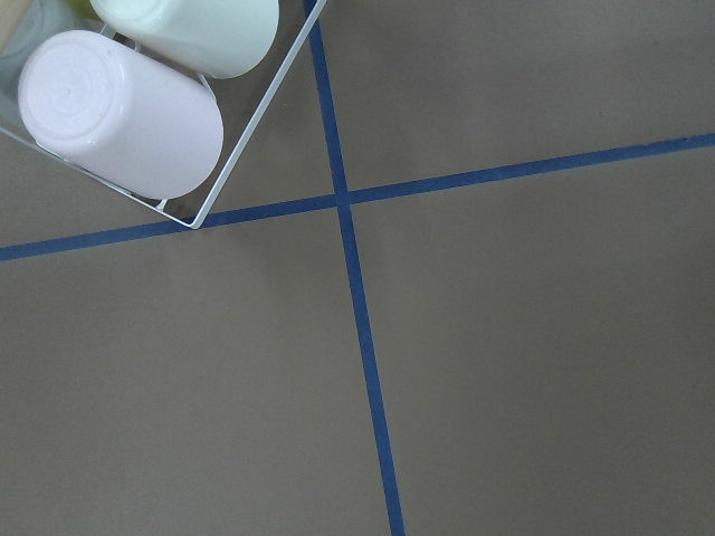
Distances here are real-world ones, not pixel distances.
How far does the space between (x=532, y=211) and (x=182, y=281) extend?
0.878ft

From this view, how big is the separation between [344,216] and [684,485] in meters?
0.321

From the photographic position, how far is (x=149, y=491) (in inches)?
14.92

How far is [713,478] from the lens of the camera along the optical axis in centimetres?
38.1

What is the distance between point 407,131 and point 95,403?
0.309 meters

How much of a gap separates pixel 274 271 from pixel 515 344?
0.616ft

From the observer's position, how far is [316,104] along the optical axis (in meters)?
0.396

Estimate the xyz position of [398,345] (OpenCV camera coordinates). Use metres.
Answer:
(0.030, 0.055, 0.386)

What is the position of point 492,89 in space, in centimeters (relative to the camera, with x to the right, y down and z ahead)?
(10.3, -13.9, 39.8)

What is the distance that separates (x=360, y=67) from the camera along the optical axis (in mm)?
398

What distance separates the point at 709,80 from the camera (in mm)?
399

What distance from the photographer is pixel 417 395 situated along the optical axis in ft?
1.261

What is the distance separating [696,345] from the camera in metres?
0.387

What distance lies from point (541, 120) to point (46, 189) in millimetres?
379

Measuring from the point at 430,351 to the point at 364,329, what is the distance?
51mm

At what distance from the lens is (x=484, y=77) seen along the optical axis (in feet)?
1.307

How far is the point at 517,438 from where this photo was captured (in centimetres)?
38.3

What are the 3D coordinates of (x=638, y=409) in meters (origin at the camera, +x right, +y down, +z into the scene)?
(0.208, 0.102, 0.384)
